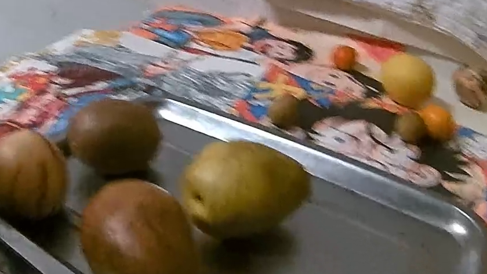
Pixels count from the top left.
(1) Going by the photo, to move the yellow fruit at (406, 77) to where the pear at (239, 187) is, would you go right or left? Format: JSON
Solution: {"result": "left"}
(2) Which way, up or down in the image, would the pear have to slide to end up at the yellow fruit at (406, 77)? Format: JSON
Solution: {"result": "up"}
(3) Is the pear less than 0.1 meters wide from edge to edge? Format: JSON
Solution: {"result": true}
